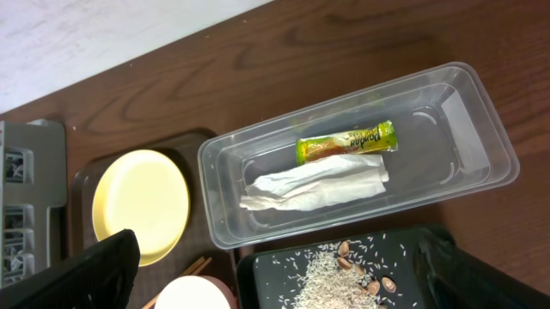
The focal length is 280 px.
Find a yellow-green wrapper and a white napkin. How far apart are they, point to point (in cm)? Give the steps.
Yellow-green wrapper: pixel (371, 140), depth: about 36.4 cm
White napkin: pixel (342, 178), depth: about 35.8 cm
Offset in the image plane: about 6.4 cm
Depth offset = 36.4 - 35.8 = 0.6 cm
Straight-line distance = sqrt(offset in the image plane^2 + depth offset^2) = sqrt(6.4^2 + 0.6^2) = 6.4 cm
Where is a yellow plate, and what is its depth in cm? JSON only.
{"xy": [142, 193], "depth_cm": 47.3}
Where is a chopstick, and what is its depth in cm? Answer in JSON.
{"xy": [201, 263], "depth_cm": 42.2}
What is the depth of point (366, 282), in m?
0.36
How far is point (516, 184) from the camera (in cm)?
33.3
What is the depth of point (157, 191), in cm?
46.5
